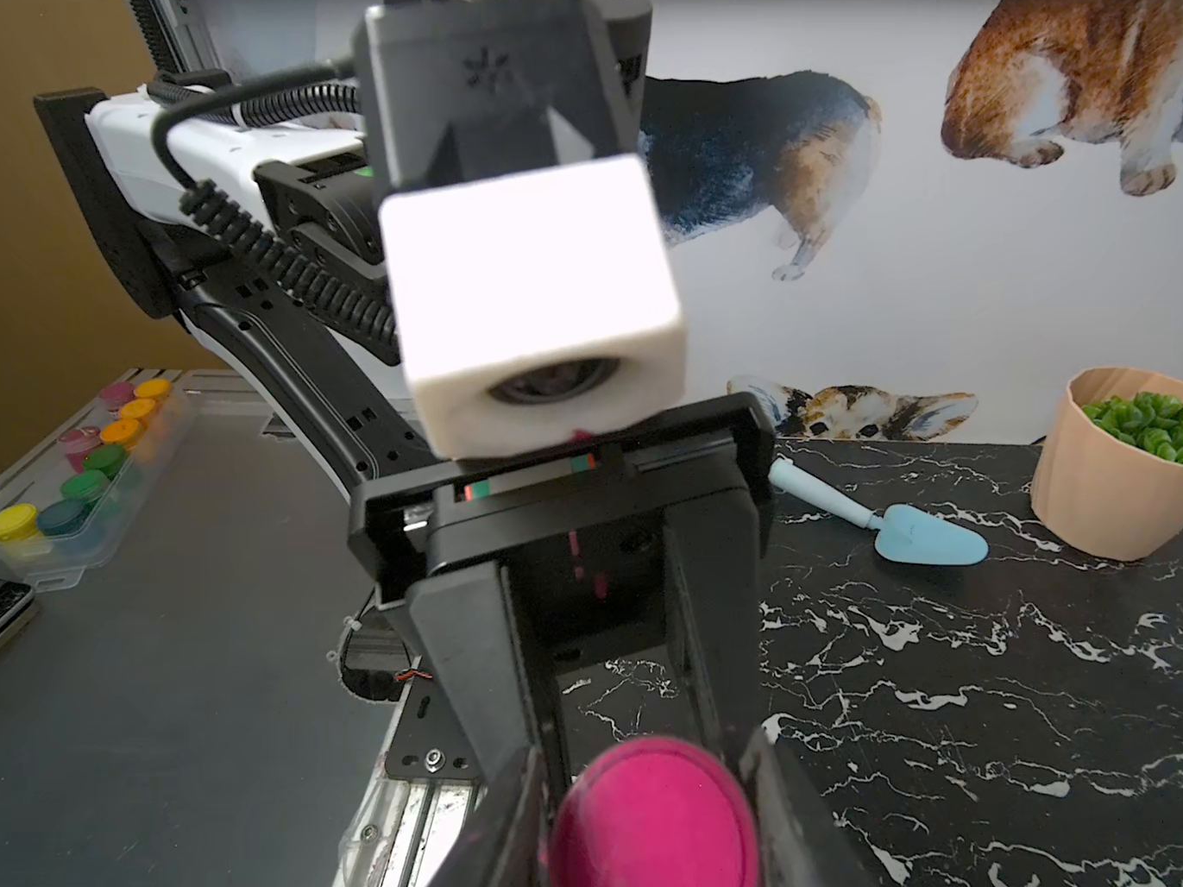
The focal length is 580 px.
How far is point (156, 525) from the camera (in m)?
0.55
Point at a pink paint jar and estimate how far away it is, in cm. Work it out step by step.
Location: (653, 842)
Edges: (548, 846), (758, 846)
Size in the image = 758 - 548 = 210 px
Actual size ≈ 2.6 cm
Distance = focal length · actual size / size in the image = 580 · 2.6 / 210 = 7.2 cm
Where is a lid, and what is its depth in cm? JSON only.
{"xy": [9, 526], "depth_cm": 49.1}
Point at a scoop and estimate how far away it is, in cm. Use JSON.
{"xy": [918, 537], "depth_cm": 52.4}
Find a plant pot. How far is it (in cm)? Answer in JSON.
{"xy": [1114, 497], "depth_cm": 47.4}
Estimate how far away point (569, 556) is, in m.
0.12
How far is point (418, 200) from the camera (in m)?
0.06
